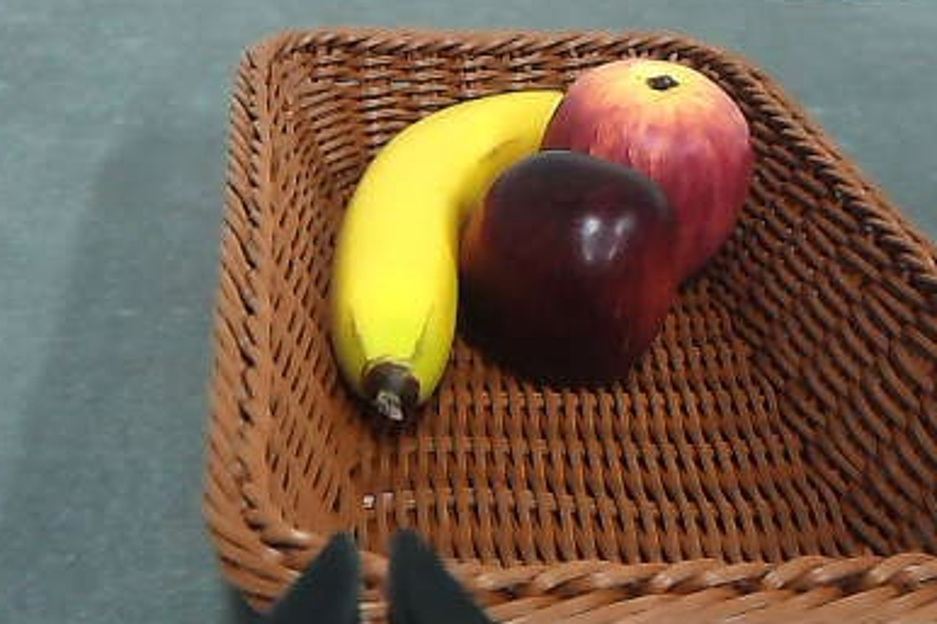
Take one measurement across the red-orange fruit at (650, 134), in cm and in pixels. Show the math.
True size ≈ 6.8 cm
Endpoints: (587, 71), (734, 219)
Apparent size = √((734 - 587)² + (219 - 71)²) = 209 px
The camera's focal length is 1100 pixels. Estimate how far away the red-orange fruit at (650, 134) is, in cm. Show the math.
Depth = focal length × true size / apparent size = 1100 × 6.8 / 209 = 35.8 cm
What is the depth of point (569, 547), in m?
0.273
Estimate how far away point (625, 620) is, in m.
0.191
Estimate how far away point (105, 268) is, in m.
0.391
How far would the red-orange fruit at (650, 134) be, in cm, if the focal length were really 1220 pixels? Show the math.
Depth = focal length × true size / apparent size = 1220 × 6.8 / 209 = 39.7 cm
